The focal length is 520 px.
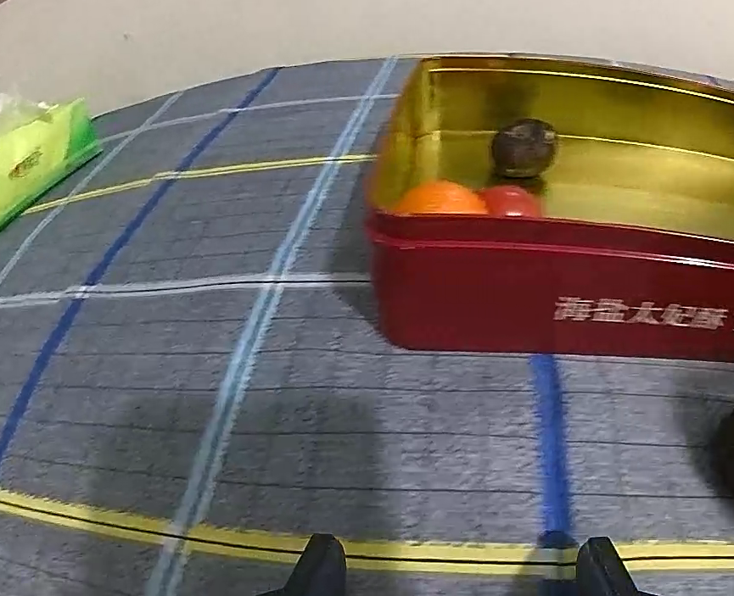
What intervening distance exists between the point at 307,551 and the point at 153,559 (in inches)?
2.35

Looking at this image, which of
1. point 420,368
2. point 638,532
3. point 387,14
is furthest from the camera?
point 387,14

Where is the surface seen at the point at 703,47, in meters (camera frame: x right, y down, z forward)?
(0.384, -0.339, 0.496)

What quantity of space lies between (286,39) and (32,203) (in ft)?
1.156

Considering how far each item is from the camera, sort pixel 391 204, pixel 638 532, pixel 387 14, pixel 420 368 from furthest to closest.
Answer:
pixel 387 14
pixel 391 204
pixel 420 368
pixel 638 532

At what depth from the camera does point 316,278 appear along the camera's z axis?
210 mm

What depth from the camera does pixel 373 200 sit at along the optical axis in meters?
0.152

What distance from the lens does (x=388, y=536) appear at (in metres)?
0.124

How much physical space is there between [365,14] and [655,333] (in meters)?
0.534

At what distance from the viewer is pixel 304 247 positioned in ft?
0.747

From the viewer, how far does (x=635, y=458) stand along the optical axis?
0.129 metres

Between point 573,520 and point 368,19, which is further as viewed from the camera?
point 368,19

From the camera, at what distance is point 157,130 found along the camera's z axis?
1.312ft

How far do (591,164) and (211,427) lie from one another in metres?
0.227

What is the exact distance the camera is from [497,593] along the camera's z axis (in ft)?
0.351

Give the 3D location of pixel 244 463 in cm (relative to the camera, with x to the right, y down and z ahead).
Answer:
(-3.8, 4.8, 14.8)

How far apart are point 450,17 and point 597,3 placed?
0.169 metres

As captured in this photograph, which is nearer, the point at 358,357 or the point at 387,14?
the point at 358,357

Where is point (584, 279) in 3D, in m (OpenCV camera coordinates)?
(0.062, -0.007, 0.142)

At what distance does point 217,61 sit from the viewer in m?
0.591

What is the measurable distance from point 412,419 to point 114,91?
67.5cm

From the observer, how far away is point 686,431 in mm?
132

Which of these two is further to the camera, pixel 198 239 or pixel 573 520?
pixel 198 239
